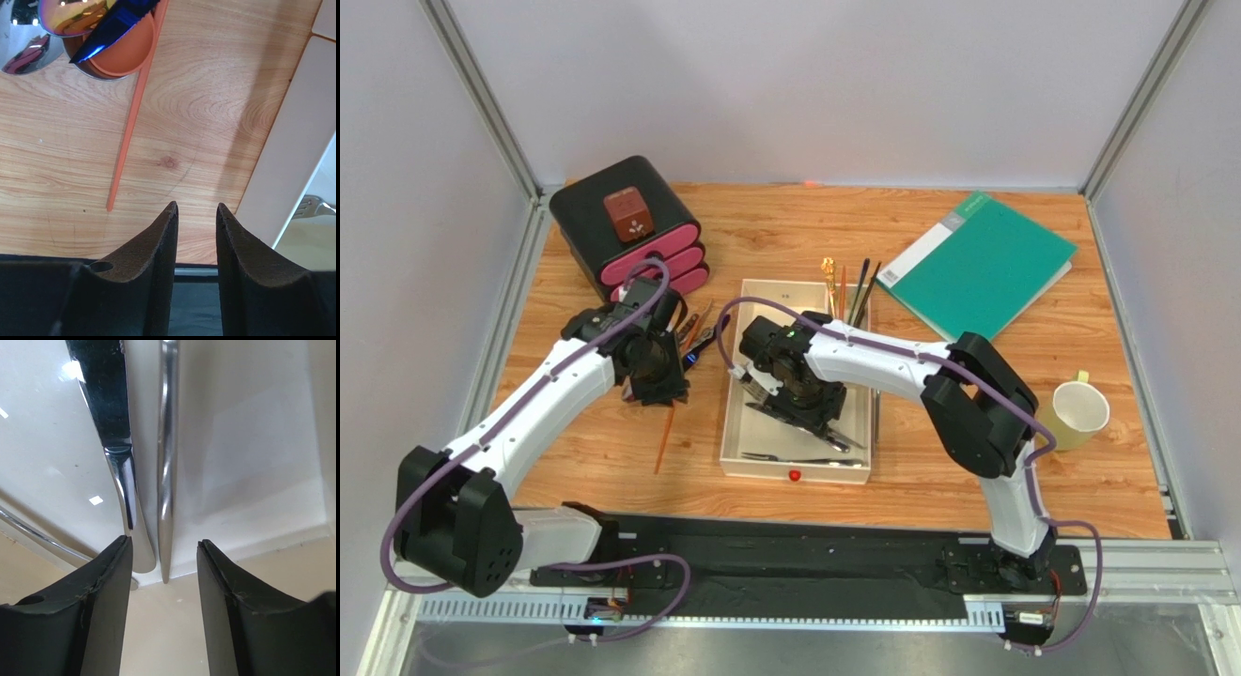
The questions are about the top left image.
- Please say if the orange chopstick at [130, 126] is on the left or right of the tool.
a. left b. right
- a
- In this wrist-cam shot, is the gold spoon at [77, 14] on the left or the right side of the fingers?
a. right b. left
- b
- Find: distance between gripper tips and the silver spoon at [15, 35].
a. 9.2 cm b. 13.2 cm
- b
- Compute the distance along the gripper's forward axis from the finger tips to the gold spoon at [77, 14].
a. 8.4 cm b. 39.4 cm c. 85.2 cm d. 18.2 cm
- a
